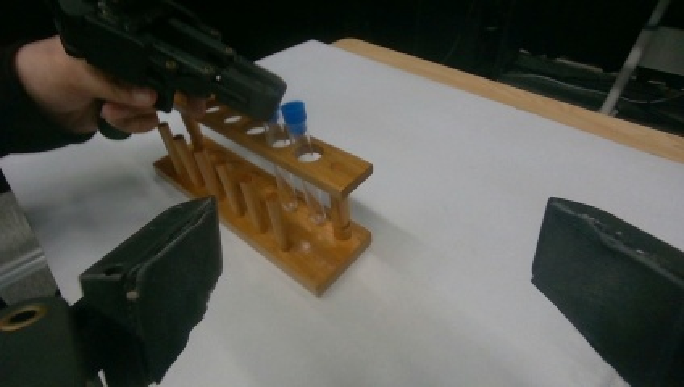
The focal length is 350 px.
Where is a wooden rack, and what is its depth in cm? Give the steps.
Pixel: (310, 249)
Endpoints: (201, 120), (364, 247)
Size in pixels = sqrt((364 - 201)^2 + (247 - 120)^2) = 207 px
Actual size ≈ 17.5 cm
Distance from the camera = focal length * actual size / size in pixels = 350 * 17.5 / 207 = 29.6 cm
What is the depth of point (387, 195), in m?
0.34
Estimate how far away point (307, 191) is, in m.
0.28
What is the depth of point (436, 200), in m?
0.33
